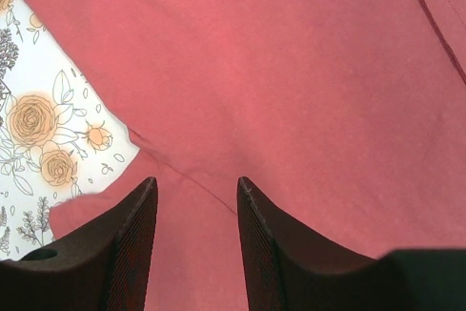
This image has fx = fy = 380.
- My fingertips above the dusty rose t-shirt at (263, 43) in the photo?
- Nope
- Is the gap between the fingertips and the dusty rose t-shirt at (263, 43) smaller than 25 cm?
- Yep
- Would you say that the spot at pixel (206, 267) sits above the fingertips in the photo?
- Nope
